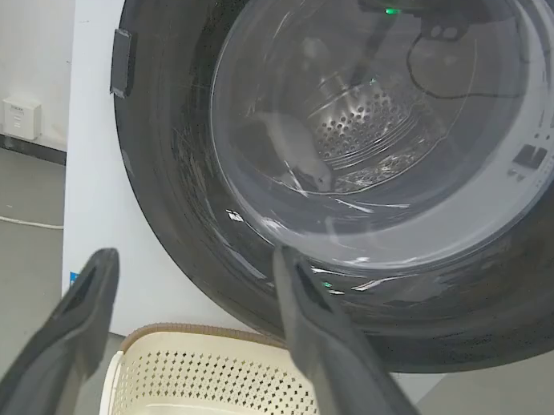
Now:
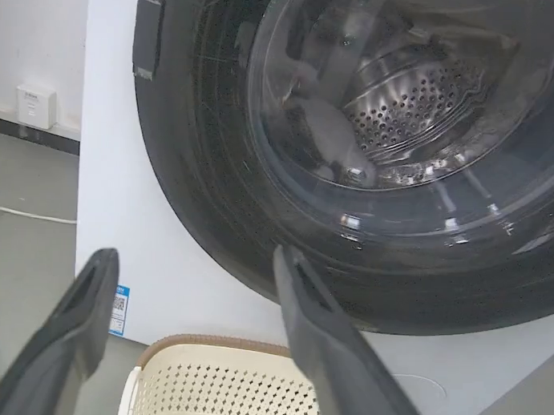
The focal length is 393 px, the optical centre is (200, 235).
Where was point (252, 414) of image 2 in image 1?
[225, 397]
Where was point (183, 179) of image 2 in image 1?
[157, 184]
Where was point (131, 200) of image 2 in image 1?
[113, 203]
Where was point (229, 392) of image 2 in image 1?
[204, 377]
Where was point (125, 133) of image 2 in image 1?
[106, 144]
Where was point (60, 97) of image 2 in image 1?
[45, 109]
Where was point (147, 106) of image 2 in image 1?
[125, 122]
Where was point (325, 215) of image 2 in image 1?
[287, 217]
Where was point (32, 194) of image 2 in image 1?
[19, 201]
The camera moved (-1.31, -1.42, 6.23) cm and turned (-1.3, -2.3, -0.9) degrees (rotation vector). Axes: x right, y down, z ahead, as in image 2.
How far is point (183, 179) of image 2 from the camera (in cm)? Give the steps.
Same point in image 1: (157, 184)
Lens distortion: small
Corrected for the turn = (157, 184) rotated by (1.3, 2.3, 0.9) degrees = (174, 175)
Disparity in x = 174 − 183 = -9 px, too small to triangulate
Depth by eye ≈ 39.4 cm
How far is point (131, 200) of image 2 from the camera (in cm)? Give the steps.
Same point in image 1: (113, 203)
Lens distortion: small
Corrected for the turn = (113, 203) rotated by (1.3, 2.3, 0.9) degrees = (130, 193)
Disparity in y = 193 − 200 = -7 px, too small to triangulate
Depth by eye ≈ 46.1 cm
